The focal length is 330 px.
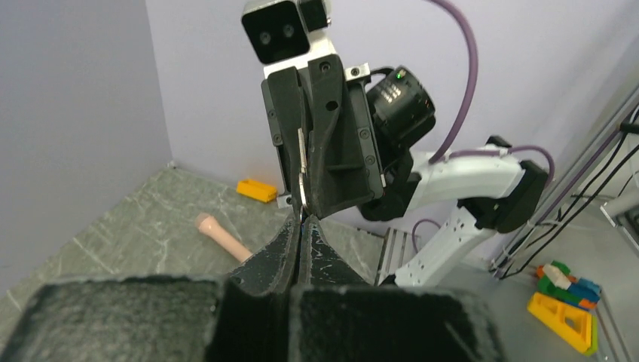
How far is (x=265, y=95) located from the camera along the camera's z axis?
0.768 feet

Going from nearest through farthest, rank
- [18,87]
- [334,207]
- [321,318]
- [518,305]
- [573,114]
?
[321,318]
[334,207]
[18,87]
[573,114]
[518,305]

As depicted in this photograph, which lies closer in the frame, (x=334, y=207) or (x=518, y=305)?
(x=334, y=207)

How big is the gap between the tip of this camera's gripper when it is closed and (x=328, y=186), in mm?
31

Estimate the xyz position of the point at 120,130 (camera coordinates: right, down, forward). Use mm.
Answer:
(-496, -130, 806)

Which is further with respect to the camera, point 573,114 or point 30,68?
point 573,114

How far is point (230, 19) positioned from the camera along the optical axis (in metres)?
0.73

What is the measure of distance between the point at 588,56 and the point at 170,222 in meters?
0.98

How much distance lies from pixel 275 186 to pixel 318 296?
0.95 m

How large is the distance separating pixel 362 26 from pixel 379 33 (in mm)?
37

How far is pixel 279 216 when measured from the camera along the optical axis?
915 mm

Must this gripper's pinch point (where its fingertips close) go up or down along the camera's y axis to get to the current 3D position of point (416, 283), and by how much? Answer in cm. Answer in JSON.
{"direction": "down", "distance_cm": 16.0}

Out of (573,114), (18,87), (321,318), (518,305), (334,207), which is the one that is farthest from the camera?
(518,305)

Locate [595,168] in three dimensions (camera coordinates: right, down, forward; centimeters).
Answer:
(54.3, -2.8, 63.0)

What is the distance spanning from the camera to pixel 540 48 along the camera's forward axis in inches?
23.97

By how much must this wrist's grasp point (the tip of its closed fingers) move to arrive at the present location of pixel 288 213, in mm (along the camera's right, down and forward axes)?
(-81, 68, 780)

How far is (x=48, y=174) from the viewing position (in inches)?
26.13

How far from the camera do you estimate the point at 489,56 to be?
63.7 centimetres

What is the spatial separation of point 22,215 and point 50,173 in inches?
3.72

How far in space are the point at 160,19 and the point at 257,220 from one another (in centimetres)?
55.2

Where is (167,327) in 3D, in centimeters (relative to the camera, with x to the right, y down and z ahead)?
(-1.5, 1.4, 3.1)

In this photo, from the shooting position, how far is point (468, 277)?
0.84m

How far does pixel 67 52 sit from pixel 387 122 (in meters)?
0.68

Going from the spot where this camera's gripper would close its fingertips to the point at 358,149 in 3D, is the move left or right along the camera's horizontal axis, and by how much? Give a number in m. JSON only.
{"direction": "right", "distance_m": 0.033}

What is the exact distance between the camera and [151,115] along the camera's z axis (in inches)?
35.27

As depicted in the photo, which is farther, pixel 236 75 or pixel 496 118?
pixel 236 75

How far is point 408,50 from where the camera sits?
0.67m
